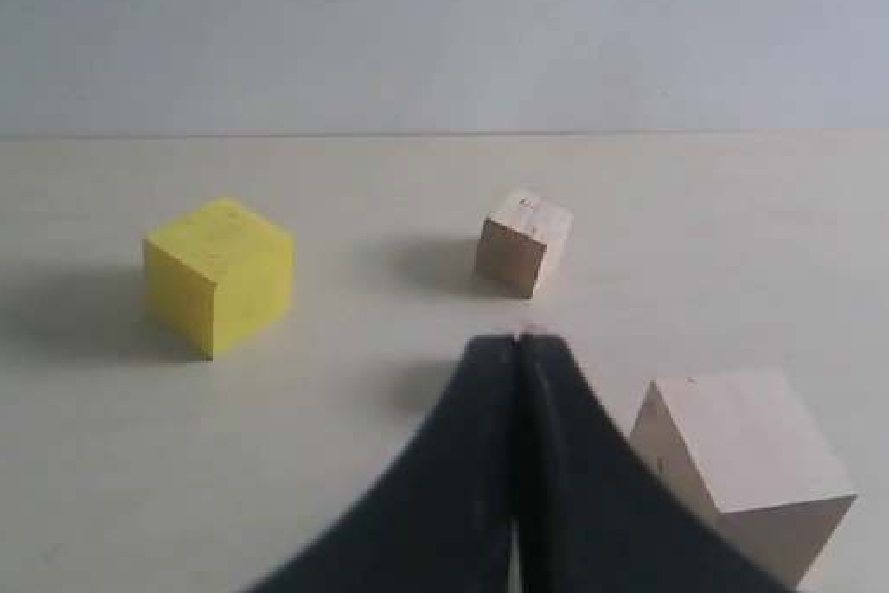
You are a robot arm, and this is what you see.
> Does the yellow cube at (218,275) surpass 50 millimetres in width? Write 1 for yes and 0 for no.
1
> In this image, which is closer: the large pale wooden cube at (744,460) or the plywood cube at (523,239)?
the large pale wooden cube
